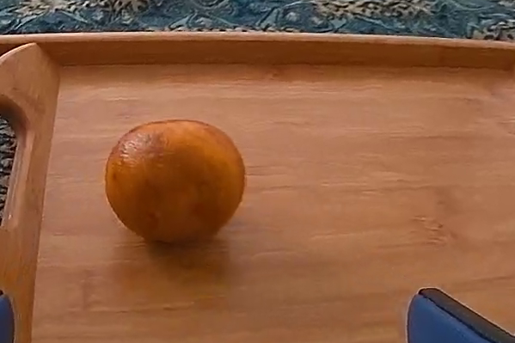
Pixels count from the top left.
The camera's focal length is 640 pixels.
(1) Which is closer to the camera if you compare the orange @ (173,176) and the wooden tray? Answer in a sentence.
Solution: The orange is nearer the lens.
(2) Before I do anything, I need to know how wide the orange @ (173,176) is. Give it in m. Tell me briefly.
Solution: roughly 0.050 m
